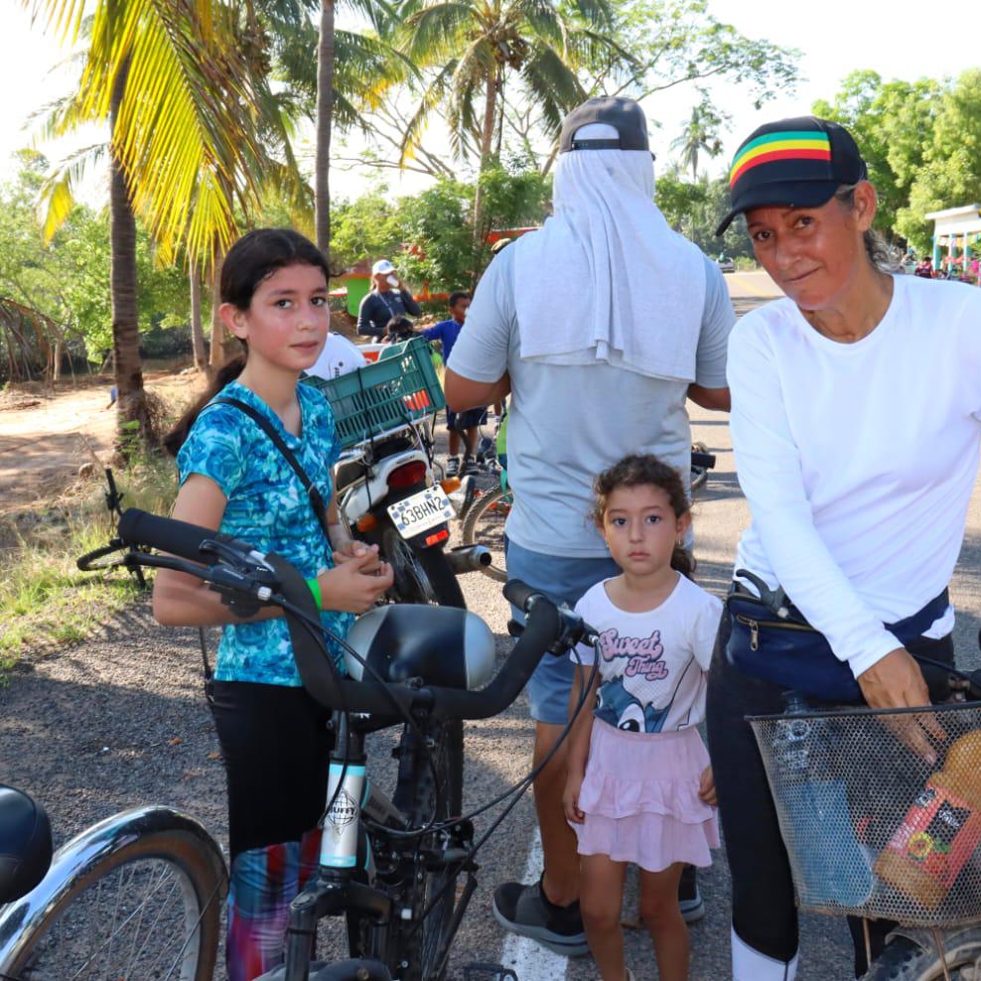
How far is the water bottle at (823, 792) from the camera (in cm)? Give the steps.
Opposite edges: (794, 698), (846, 909)
Actual span ~ 35.0 cm
Span in pixels = sqrt((846 - 794)**2 + (909 - 698)**2) = 217 px
Focal length ~ 1140 px
Distance from the camera = focal length * actual span / span in pixels = 1140 * 35.0 / 217 = 183.9 cm
